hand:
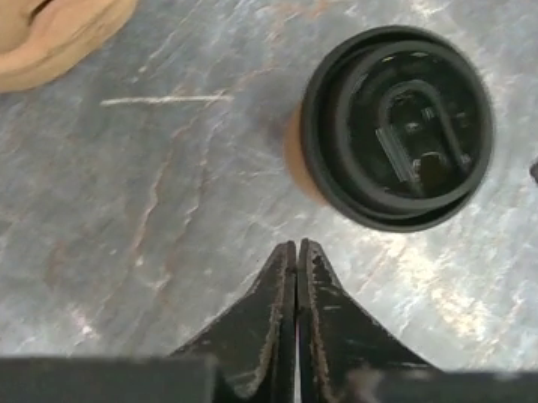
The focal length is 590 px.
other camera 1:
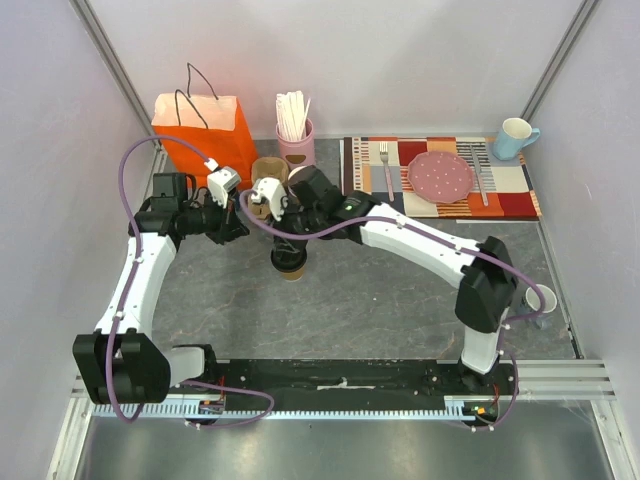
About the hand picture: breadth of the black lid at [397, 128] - 8.3 cm
